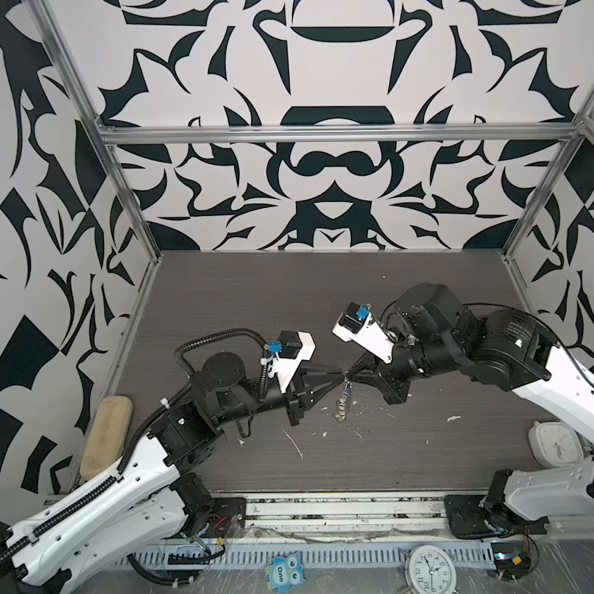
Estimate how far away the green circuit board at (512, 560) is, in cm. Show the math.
Actual span ≈ 6.9 cm
Edges: (493, 563), (530, 556)
Span in pixels = √((530 − 493)² + (563 − 556)²) = 38 px
Focal length ≈ 380 px
Depth = focal length × actual span / span in pixels = 380 × 6.9 / 38 = 69.0 cm
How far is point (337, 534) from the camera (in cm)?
74.0
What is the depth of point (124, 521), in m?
0.558
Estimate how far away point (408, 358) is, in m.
0.504
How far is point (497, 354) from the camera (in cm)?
40.4
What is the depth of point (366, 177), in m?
1.057
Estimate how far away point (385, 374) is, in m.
0.512
